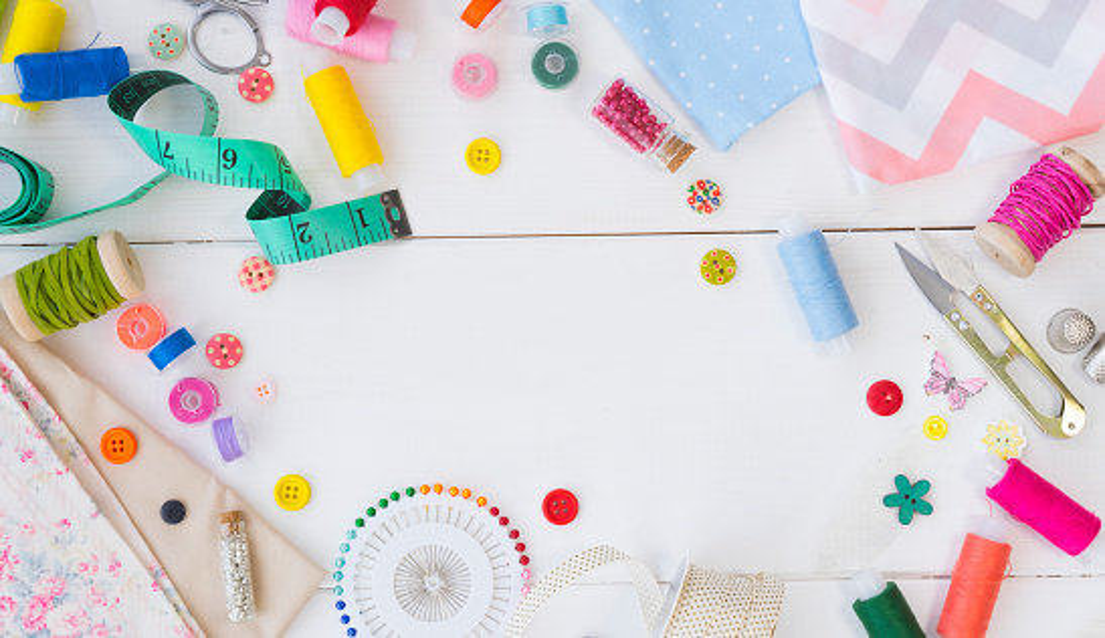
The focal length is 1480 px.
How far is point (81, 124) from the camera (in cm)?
61.7
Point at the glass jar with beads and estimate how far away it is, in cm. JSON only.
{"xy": [641, 124], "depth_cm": 60.9}
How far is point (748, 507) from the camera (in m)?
0.623
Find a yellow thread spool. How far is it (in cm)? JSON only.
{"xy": [346, 126], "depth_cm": 60.1}
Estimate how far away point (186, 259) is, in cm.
61.8
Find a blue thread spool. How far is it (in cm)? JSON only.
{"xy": [817, 285], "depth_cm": 60.5}
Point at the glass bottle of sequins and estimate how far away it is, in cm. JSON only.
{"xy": [235, 566], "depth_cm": 60.5}
